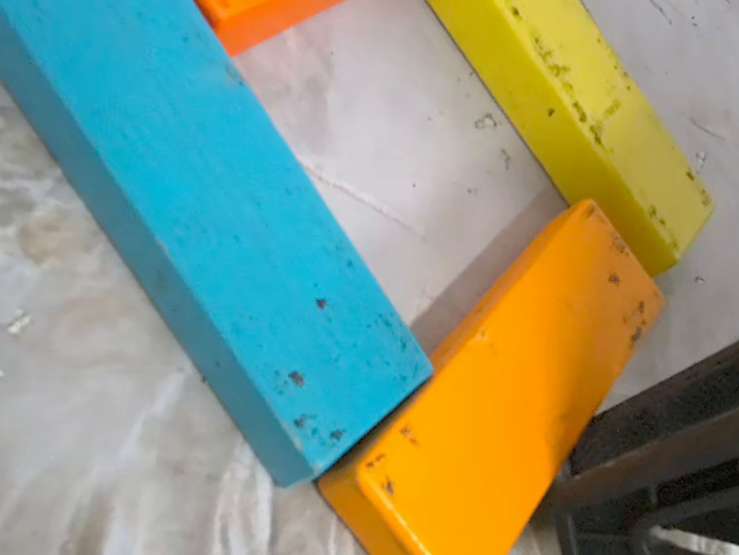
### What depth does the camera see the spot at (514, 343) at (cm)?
12.0cm

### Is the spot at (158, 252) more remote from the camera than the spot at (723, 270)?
no

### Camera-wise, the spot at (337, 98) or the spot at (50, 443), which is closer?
the spot at (50, 443)

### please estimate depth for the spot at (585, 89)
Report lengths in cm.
16.1cm

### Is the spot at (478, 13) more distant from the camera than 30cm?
no

